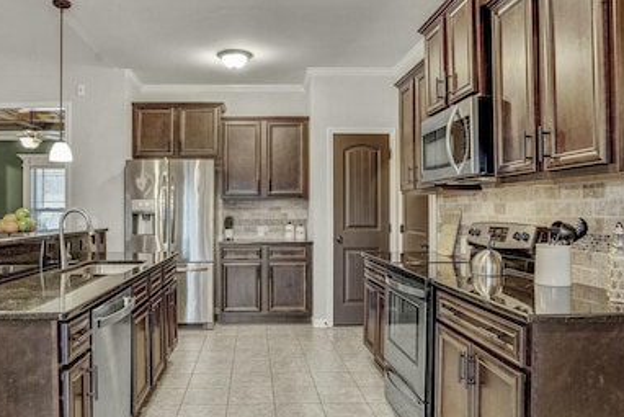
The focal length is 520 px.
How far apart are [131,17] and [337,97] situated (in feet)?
7.77

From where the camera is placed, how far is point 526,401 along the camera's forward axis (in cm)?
181

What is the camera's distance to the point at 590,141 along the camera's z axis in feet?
6.42

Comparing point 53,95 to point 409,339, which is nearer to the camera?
point 409,339

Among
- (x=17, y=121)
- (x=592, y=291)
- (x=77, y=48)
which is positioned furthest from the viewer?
(x=17, y=121)

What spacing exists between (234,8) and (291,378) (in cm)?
278

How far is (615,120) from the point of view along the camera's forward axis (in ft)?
6.12

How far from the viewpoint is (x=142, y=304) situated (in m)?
2.96

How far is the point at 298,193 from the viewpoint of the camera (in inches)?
228

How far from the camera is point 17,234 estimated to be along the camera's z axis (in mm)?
3390

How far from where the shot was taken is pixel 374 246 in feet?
18.4

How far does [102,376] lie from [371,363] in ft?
8.36

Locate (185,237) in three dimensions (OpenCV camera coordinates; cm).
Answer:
(-132, 31, 530)

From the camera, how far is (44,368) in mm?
1706

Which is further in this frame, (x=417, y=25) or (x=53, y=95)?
(x=53, y=95)

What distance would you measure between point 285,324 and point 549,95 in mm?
4002

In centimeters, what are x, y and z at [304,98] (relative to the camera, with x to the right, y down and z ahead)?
(-10, -128, 614)

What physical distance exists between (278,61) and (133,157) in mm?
1853

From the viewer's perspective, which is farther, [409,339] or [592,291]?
[409,339]

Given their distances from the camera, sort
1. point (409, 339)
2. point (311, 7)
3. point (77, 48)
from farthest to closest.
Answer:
point (77, 48), point (311, 7), point (409, 339)

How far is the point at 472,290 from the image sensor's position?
2.33 m

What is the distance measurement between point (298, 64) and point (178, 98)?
1.58 meters

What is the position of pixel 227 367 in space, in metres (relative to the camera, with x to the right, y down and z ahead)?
(-0.67, 1.25, 4.04)
